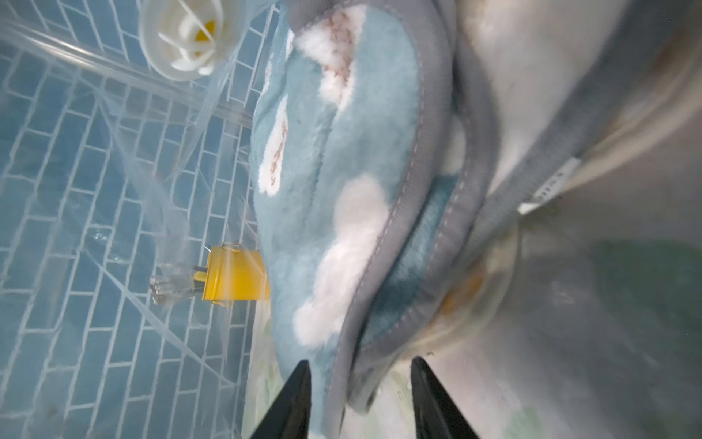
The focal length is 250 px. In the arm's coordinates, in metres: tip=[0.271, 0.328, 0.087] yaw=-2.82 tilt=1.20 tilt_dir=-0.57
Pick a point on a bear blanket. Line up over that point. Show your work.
Bear blanket: at (342, 171)
Spot straight below the gripper: (472, 354)
Offset right in the picture ≈ 0.013 m (as if seen from straight overhead; perspective puts the point's pixel left of the landing spot)
Offset up in the picture ≈ 0.070 m
Picture right, in the arm's axes = (cos(yaw), sin(yaw)) = (cos(-2.82), sin(-2.82)) = (-0.949, -0.316)
Picture up, in the arm's axes = (-sin(yaw), cos(yaw)) = (0.316, -0.949)
Move = offset right × picture right + offset up × picture up = 0.013 × (-0.949, -0.316) + 0.070 × (0.316, -0.949) = (0.010, -0.071) m
New position = tip + move = (0.271, 0.328) + (0.010, -0.071) = (0.281, 0.257) m
Length of the move = √(0.010² + (-0.071)²) = 0.072 m
Lined up before moving (within 0.02 m)? 0.072 ≥ 0.02, so no
